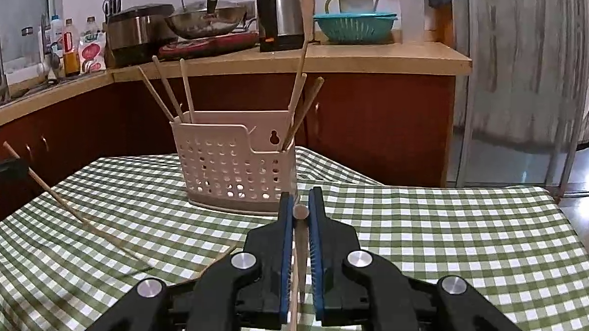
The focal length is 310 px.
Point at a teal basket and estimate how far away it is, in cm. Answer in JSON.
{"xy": [340, 27], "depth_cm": 95.8}
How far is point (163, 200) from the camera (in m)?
0.487
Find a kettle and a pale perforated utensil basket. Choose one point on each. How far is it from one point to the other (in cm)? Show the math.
Kettle: at (279, 9), depth ≈ 86.8 cm
Pale perforated utensil basket: at (235, 167), depth ≈ 42.2 cm
Gap in the image plane ≈ 40.9 cm
Depth gap = 86.8 − 42.2 = 44.6 cm
Straight-line distance = √(gap in the image plane² + depth gap²) = √(40.9² + 44.6²) = 60.5 cm
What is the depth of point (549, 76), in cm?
117.0
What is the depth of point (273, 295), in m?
0.067
